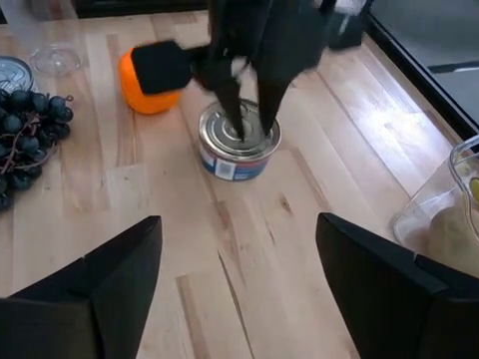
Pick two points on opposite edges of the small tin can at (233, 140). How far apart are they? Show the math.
True size ~ 7.9 cm
Edges: (200, 140), (279, 140)
Size in the image = 279 - 200 = 79 px
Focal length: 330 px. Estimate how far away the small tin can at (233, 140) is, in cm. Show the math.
Depth = focal length * true size / size in the image = 330 * 7.9 / 79 = 33.0 cm
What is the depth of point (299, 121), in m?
0.41
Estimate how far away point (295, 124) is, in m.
0.41
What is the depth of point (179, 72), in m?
0.24
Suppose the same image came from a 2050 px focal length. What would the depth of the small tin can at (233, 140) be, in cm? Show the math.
Depth = focal length * true size / size in the image = 2050 * 7.9 / 79 = 205.0 cm
